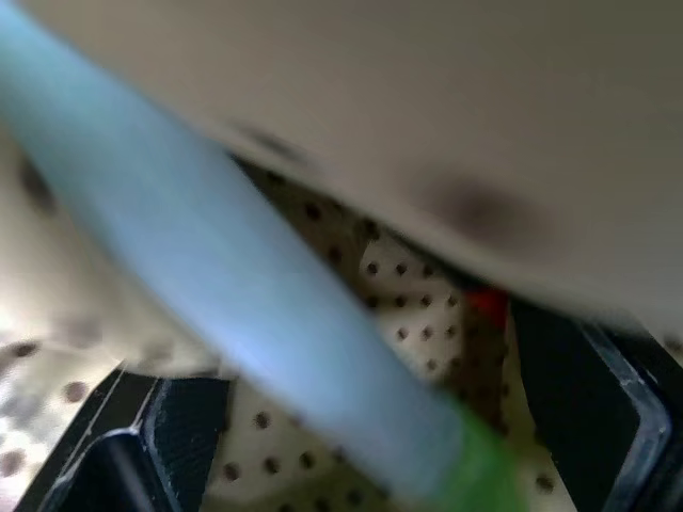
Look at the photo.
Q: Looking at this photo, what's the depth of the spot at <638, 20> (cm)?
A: 7.8 cm
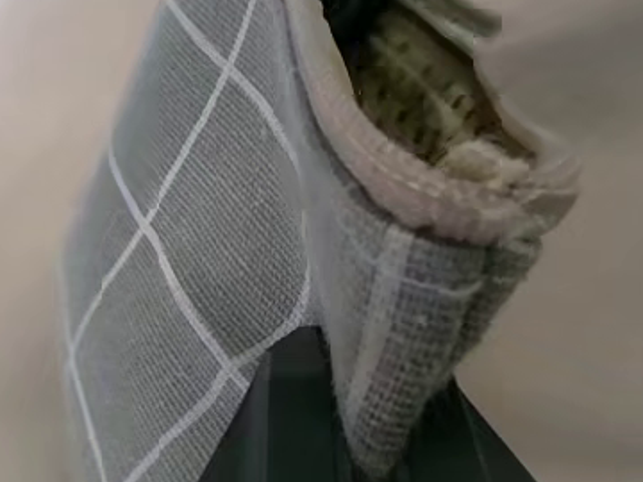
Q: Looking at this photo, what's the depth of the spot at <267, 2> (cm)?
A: 11.5 cm
